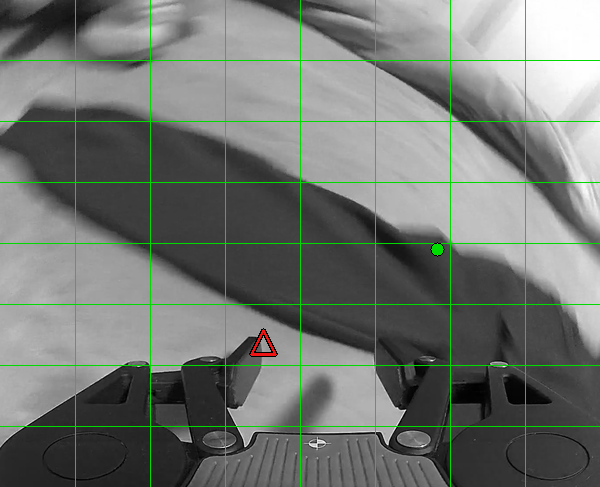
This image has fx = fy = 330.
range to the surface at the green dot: 28.0 centimetres
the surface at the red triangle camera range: 17.9 centimetres
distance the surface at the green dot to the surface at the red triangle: 18.3 centimetres
